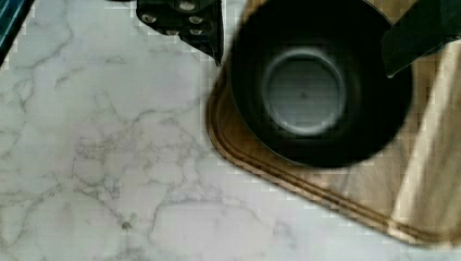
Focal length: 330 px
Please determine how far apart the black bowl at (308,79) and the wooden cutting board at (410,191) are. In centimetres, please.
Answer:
Roughly 16.0 centimeters in a straight line.
